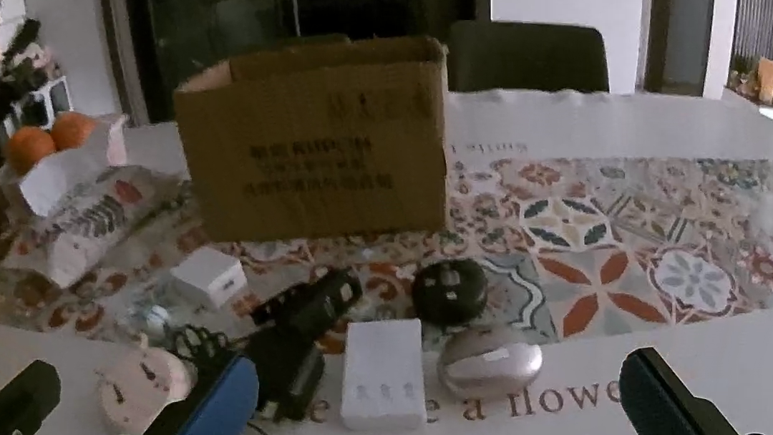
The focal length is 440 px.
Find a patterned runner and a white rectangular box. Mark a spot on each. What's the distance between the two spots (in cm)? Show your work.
Patterned runner: at (681, 235), depth ≈ 38.1 cm
White rectangular box: at (381, 382), depth ≈ 24.4 cm
Difference in the image plane ≈ 28.1 cm
Depth difference = 38.1 − 24.4 = 13.7 cm
Straight-line distance = √(difference in the image plane² + depth difference²) = √(28.1² + 13.7²) = 31.3 cm
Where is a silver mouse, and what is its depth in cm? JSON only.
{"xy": [488, 368], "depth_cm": 23.8}
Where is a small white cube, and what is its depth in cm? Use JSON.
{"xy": [209, 282], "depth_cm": 31.2}
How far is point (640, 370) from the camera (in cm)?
9.4
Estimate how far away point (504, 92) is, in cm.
77.2
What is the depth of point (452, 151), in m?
0.554
